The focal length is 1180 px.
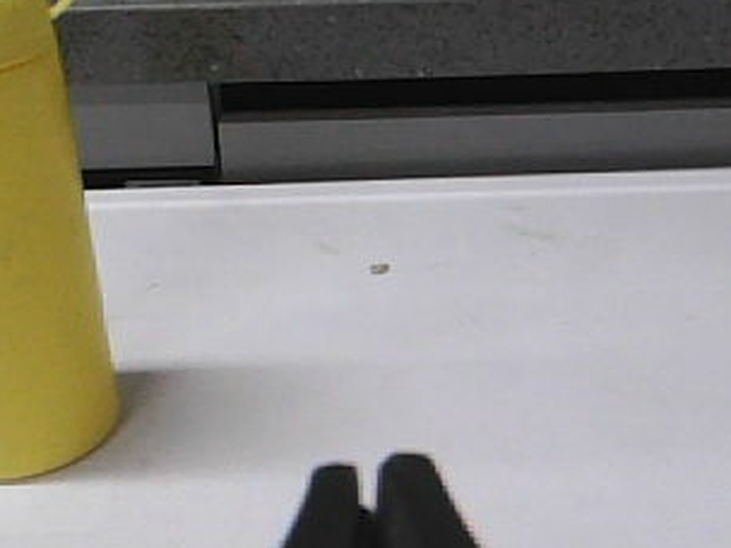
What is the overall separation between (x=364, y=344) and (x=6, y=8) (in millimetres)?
202

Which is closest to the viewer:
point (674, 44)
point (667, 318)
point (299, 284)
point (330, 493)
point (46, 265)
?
point (330, 493)

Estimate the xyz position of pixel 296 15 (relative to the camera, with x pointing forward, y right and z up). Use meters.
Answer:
(0.553, -0.032, 0.122)

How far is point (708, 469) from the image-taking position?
1.300 ft

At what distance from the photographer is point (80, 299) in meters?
0.389

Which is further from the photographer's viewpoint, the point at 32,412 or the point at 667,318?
the point at 667,318

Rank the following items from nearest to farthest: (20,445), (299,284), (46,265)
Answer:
(46,265) < (20,445) < (299,284)

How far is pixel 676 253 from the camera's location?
52.4 centimetres

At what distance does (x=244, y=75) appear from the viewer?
568 mm

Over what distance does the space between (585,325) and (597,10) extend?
162 millimetres

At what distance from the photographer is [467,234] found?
54.7 cm

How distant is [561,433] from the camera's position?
417 mm

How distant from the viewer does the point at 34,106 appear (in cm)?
34.6

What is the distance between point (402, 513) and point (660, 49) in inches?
19.42

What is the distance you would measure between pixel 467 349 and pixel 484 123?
16.9 centimetres

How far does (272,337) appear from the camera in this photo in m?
0.478

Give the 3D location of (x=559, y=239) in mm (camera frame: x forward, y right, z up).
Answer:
(539, 88, 16)

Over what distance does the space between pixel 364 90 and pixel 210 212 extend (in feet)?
0.335

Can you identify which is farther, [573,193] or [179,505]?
[573,193]

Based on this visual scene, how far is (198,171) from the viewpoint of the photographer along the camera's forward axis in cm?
61.4

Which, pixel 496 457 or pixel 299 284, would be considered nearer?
pixel 496 457

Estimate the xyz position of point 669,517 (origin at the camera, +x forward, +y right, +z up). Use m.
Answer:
(0.377, 0.096, -0.077)

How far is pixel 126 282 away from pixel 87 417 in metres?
0.123
